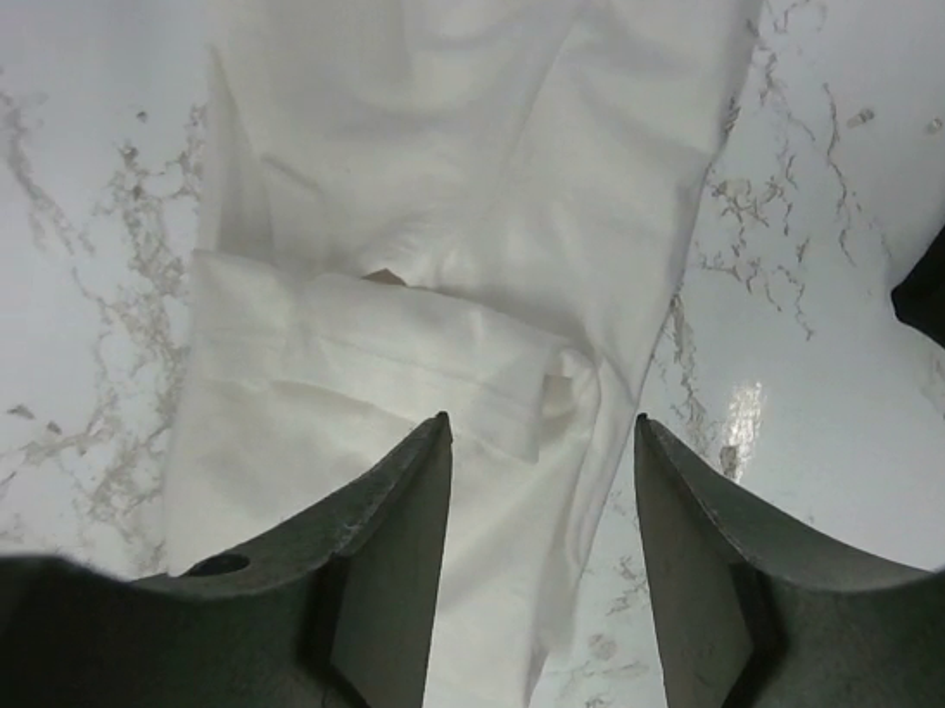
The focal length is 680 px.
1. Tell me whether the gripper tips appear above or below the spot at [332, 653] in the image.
above
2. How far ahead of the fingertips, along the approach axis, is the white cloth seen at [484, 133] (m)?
0.169 meters
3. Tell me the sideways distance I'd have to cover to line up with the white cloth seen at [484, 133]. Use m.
left 0.024 meters
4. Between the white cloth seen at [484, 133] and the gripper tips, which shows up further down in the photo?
the gripper tips
